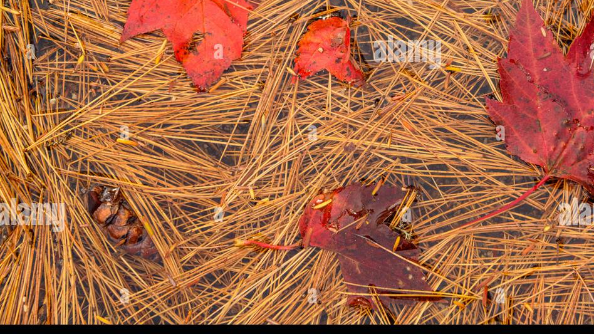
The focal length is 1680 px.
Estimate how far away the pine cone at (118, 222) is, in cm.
71.2
